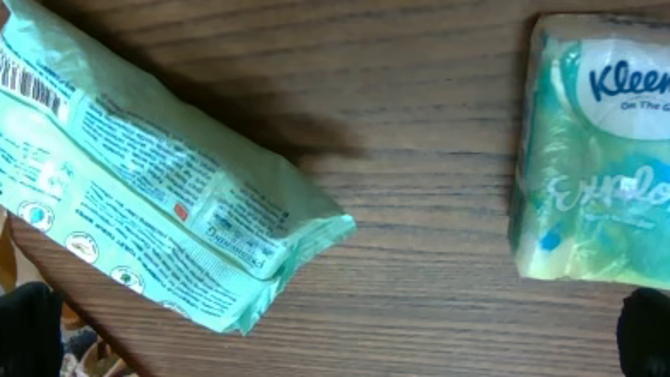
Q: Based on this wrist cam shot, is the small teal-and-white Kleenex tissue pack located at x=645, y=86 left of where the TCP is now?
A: Nope
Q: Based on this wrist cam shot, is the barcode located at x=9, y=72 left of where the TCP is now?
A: Yep
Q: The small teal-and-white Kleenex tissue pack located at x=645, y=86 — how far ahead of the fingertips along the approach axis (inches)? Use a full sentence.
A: Counting only the direction the gripper points, the small teal-and-white Kleenex tissue pack located at x=645, y=86 is ahead of the jaw tips by 2 in.
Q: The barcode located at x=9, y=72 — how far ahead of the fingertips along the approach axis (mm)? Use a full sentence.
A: Along the gripper's pointing direction, the barcode located at x=9, y=72 lies ahead of the fingertips by 80 mm.
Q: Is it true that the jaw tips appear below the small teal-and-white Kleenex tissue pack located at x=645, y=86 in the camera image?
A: Yep.
